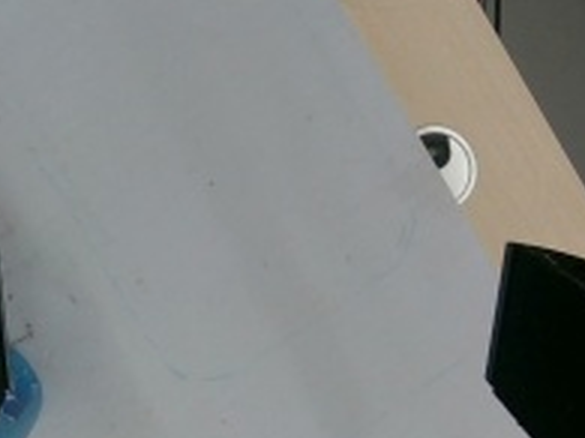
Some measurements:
**Estimate depth: the point at (415, 133). Roughly is fine.**
About 42 cm.

**At what distance from the camera does the point at (37, 31) appear? Roughly is fine.**
About 36 cm from the camera.

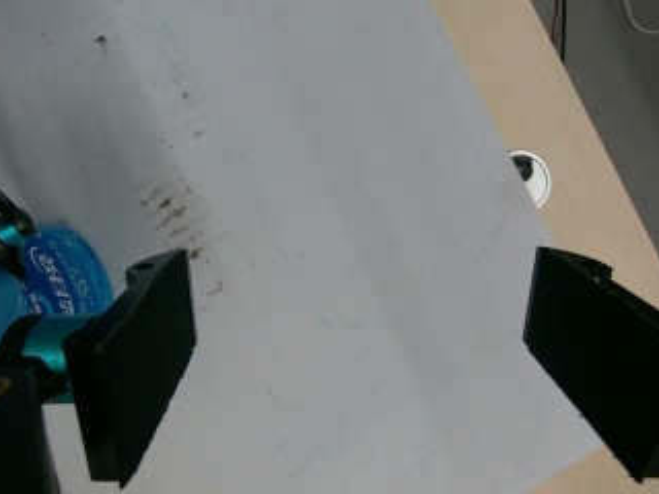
**Estimate depth: the point at (254, 147). Roughly is fine.**
About 35 cm.

**At what distance from the camera does the point at (71, 122) appear? Roughly is fine.**
About 34 cm from the camera.

